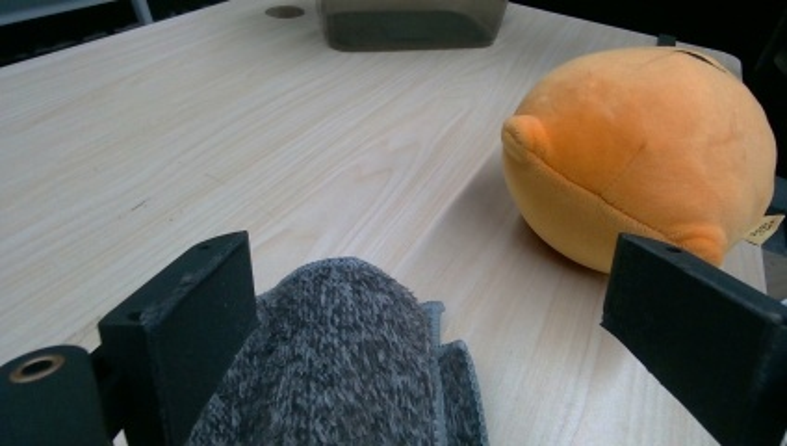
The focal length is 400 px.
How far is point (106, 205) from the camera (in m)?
0.25
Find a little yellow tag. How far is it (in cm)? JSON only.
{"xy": [758, 236], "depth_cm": 18.5}
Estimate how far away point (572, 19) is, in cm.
55.1
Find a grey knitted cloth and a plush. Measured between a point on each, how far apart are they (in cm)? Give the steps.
Grey knitted cloth: at (346, 376), depth ≈ 13.5 cm
Plush: at (641, 144), depth ≈ 17.2 cm
Difference across the image ≈ 14.9 cm
Depth difference = 17.2 - 13.5 = 3.7 cm
Total distance = √(difference across the image² + depth difference²) = √(14.9² + 3.7²) = 15.4 cm
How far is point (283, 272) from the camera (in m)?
0.22
